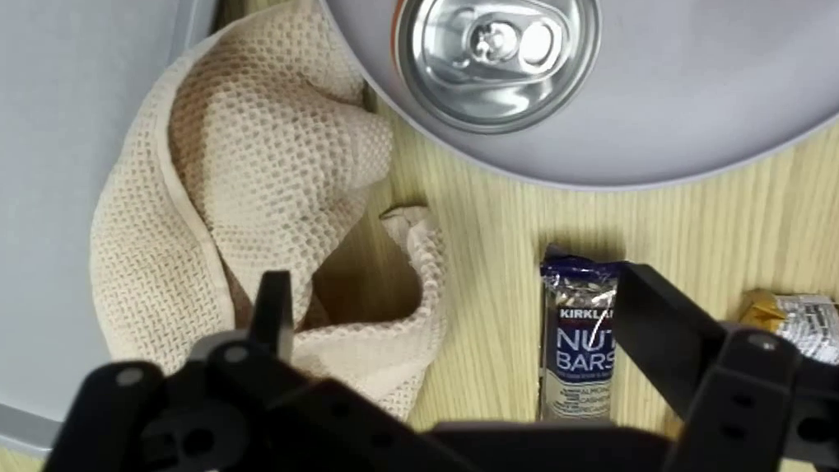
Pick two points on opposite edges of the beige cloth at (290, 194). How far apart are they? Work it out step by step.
Physical span ≈ 14.1 cm
Edge pixels: (117, 162), (433, 221)
Span in pixels = sqrt((433 - 117)^2 + (221 - 162)^2) = 321 px
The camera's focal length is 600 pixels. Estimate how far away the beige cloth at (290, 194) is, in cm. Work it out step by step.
Depth = focal length * physical span / span in pixels = 600 * 14.1 / 321 = 26.4 cm
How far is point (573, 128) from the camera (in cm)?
26.9
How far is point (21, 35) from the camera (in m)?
0.284
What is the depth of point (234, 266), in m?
0.299
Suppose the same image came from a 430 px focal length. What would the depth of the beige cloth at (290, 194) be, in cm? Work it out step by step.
Depth = focal length * physical span / span in pixels = 430 * 14.1 / 321 = 18.9 cm
